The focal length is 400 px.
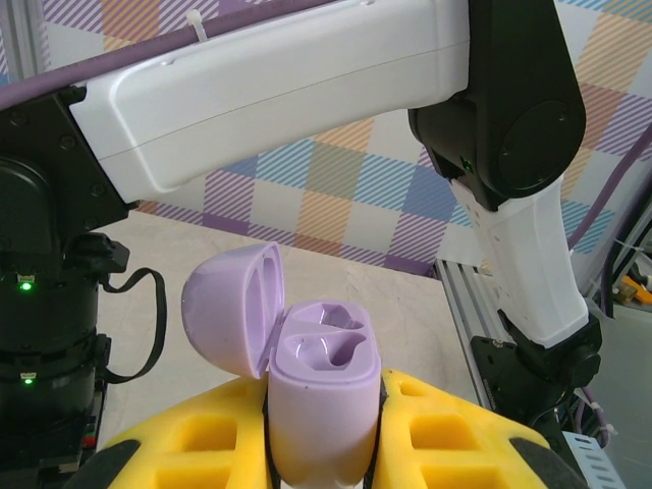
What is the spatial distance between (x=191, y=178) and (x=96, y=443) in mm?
191

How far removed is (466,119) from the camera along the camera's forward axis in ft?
0.71

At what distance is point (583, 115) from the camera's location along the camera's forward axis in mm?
211

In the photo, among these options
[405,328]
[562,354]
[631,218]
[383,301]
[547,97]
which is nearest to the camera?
[547,97]

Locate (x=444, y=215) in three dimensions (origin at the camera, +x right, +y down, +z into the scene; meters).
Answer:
(0.220, -0.054, 0.706)

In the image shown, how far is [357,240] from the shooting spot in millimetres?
743

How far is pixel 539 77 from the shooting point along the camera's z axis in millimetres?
193

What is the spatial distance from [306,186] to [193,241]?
214 millimetres

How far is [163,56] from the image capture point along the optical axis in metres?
0.17

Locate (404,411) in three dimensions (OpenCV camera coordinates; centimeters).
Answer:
(1.5, 2.9, 6.9)

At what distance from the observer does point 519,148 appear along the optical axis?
21.2 centimetres

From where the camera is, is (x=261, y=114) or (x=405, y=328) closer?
(x=261, y=114)

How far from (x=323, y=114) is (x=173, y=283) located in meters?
0.40

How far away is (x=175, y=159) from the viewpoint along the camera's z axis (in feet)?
0.60

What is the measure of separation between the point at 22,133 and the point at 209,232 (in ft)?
1.66

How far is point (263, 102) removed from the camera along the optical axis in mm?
183

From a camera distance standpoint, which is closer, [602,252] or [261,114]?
[261,114]
